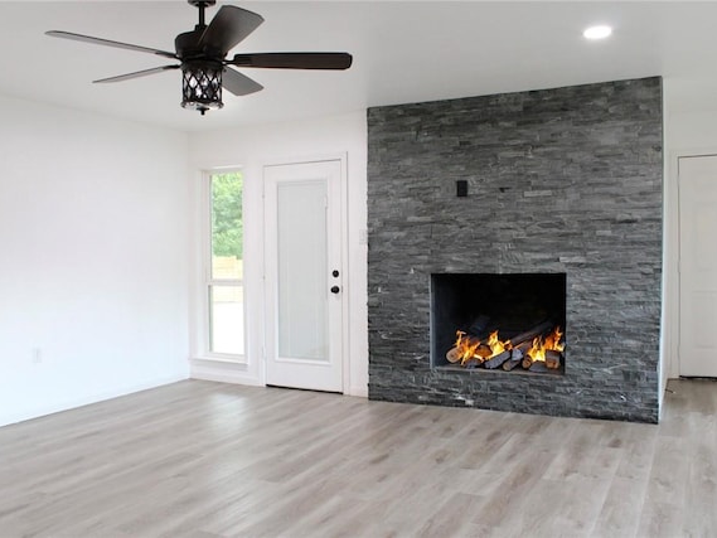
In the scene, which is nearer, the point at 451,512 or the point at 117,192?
the point at 451,512

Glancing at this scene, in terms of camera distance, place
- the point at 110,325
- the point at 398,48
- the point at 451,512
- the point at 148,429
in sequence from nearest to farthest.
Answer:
1. the point at 451,512
2. the point at 398,48
3. the point at 148,429
4. the point at 110,325

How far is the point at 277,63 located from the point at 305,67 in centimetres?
12

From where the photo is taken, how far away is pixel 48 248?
16.7ft

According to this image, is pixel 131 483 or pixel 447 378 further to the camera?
pixel 447 378

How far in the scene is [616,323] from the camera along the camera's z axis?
4615 millimetres

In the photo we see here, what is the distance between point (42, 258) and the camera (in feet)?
16.6

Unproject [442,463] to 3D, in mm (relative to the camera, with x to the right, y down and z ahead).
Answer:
(483, 1109, 3775)

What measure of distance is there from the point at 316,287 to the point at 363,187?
0.99m

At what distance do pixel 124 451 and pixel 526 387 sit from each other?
9.31 ft

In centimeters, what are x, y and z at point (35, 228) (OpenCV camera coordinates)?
(-244, -30, 499)

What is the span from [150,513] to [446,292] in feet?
10.2

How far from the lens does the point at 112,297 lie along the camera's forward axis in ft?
18.5

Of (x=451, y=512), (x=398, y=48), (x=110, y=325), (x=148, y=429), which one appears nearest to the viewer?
(x=451, y=512)

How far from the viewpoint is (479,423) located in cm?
462

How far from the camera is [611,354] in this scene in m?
4.64

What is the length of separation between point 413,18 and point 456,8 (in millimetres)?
242

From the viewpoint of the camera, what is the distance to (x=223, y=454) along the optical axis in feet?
13.1

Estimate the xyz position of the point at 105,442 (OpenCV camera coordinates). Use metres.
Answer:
(-1.65, 1.13, 4.30)

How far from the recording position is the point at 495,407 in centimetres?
502

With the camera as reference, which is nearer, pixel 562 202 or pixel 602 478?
pixel 602 478

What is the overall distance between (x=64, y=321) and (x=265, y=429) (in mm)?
1927

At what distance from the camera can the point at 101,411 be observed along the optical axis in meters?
5.16
